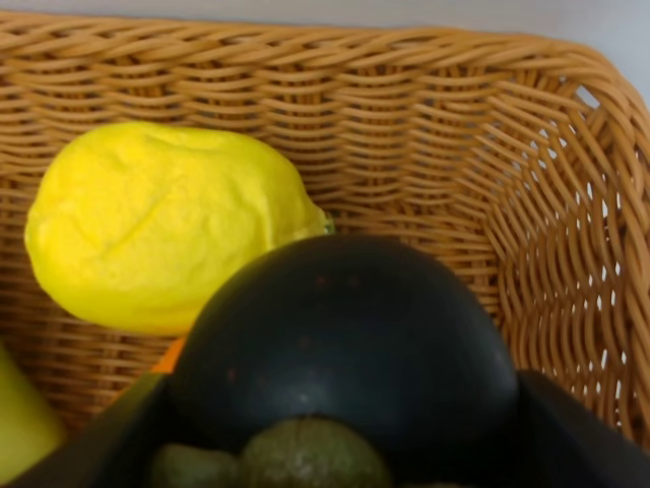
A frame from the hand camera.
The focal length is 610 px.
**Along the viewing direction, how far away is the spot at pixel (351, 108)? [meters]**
0.191 meters.

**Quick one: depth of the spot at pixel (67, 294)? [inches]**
6.5 inches.

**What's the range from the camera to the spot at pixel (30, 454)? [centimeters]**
8.7 centimeters.

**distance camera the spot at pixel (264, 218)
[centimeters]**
16.1 centimeters.

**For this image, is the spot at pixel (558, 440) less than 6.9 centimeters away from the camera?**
No.

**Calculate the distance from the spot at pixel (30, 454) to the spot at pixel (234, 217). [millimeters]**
82 millimeters.

